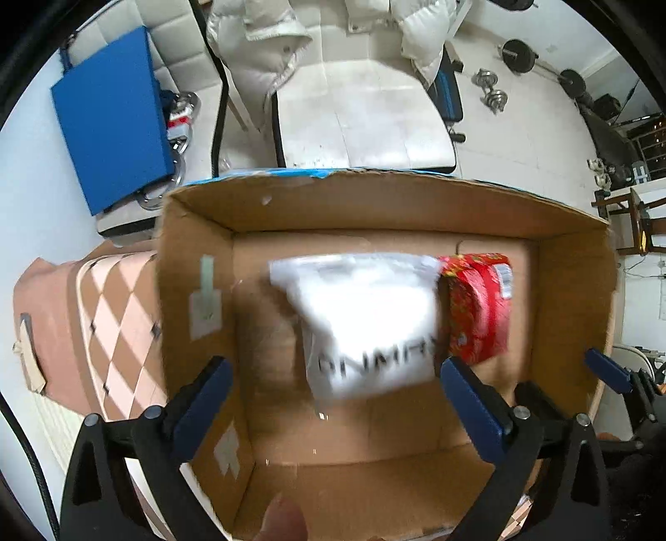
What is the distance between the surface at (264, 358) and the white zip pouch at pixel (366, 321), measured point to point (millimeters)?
approx. 105 millimeters
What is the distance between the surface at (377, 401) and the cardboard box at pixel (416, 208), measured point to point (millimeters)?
approx. 170 millimeters
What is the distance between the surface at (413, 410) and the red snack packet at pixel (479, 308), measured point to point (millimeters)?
approx. 117 millimeters
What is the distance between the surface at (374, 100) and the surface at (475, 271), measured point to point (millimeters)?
approx. 553 millimeters
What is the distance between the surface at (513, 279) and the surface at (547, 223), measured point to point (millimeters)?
approx. 83 millimeters
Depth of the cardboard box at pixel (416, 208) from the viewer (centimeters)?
approx. 14.8 centimeters
